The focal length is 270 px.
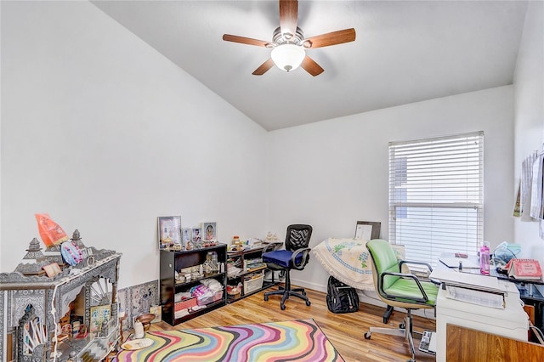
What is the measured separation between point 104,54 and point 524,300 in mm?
3898

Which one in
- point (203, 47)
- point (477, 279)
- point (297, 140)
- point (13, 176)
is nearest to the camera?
point (477, 279)

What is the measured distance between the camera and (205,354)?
7.75ft

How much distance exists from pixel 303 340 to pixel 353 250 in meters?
1.12

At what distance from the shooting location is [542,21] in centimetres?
149

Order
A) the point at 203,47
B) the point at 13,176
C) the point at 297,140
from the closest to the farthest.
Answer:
the point at 13,176, the point at 203,47, the point at 297,140

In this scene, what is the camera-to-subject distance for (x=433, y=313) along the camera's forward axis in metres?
3.02

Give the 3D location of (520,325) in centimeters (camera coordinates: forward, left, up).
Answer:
(144, -132, -77)

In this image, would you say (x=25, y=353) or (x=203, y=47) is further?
(x=203, y=47)

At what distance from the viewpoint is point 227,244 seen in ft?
12.5

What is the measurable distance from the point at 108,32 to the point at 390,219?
3749mm

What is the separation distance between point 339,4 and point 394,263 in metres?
2.45

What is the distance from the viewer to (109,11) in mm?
2646

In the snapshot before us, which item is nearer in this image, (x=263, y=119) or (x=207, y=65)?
(x=207, y=65)

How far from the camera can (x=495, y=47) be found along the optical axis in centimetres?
227

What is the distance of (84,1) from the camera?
8.29 ft

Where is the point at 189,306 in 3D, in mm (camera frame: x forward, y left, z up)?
(3088, 947, -1432)

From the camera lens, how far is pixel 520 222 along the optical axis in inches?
89.6

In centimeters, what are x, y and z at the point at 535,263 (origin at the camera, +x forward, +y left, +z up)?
(170, -166, -52)

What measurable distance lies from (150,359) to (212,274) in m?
1.18

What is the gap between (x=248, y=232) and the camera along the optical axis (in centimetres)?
426

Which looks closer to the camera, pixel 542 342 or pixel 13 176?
pixel 542 342

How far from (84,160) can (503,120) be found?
13.5 feet
